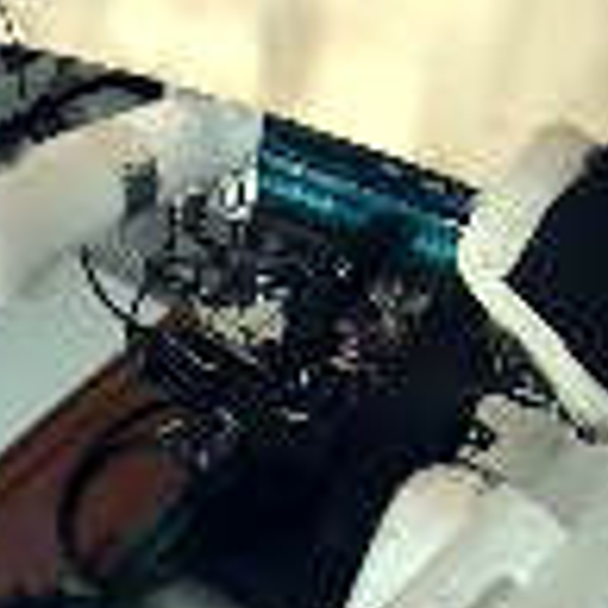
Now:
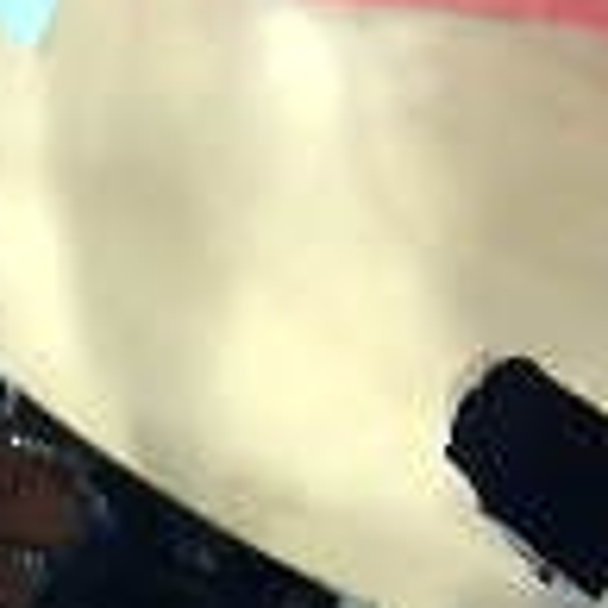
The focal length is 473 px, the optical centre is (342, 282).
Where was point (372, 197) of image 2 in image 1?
out of view
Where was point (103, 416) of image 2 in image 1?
[398, 108]
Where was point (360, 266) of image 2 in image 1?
out of view
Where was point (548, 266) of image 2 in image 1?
out of view
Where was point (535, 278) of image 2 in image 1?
out of view
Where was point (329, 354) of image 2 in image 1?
out of view
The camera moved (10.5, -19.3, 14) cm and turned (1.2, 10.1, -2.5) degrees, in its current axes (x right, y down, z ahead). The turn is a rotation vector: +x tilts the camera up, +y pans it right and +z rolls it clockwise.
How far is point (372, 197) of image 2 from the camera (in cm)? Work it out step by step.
In image 1: out of view, so can't triangulate
Estimated depth ≈ 11.1 cm
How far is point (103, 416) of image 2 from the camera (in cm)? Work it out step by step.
In image 1: (398, 108)
Lens distortion: too large to triangulate
Estimated depth ≈ 21.7 cm
